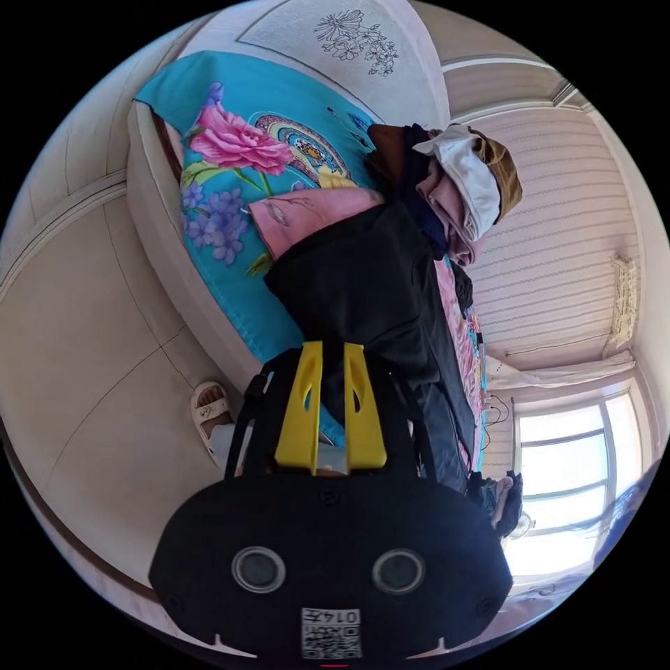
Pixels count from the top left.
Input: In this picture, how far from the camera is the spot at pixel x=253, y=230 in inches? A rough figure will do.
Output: around 7 inches
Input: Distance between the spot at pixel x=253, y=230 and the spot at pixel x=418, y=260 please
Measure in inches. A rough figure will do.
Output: around 13 inches
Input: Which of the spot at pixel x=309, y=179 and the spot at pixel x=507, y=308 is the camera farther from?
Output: the spot at pixel x=507, y=308
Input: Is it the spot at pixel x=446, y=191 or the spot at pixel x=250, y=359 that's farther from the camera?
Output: the spot at pixel x=446, y=191
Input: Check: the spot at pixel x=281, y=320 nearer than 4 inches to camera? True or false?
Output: false
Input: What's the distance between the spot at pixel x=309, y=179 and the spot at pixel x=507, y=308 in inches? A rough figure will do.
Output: around 105 inches
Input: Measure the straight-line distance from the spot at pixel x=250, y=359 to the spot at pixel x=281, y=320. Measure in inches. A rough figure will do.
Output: around 3 inches
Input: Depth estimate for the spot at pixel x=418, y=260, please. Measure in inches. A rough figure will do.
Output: around 15 inches
